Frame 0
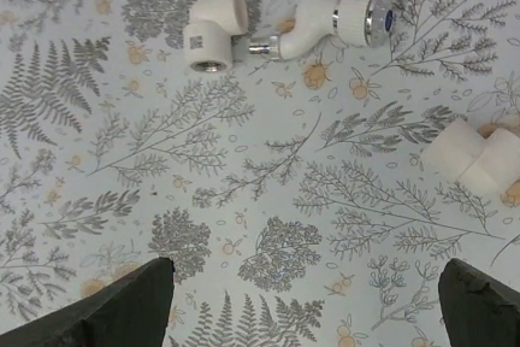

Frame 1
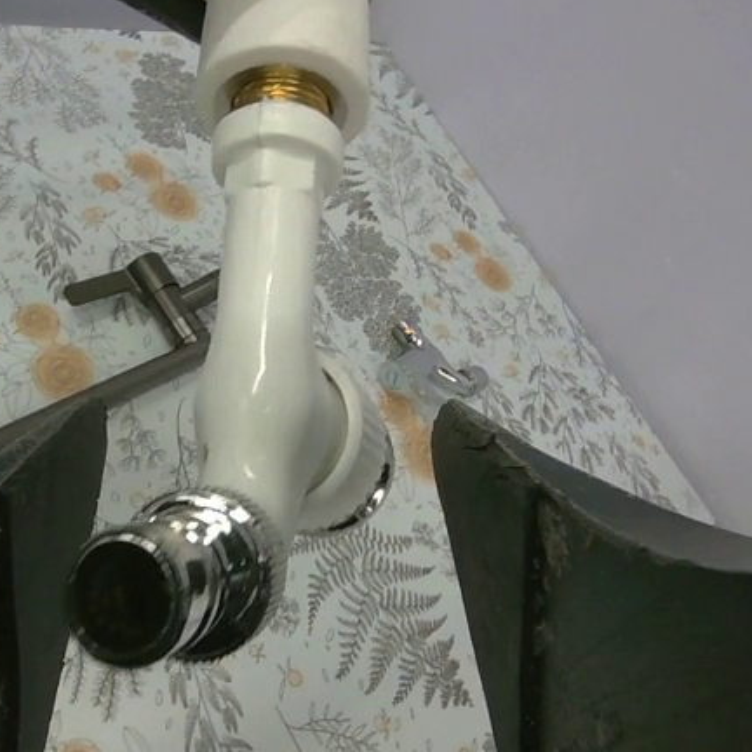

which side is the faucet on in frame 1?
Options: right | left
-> left
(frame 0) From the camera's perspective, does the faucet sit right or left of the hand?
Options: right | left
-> right
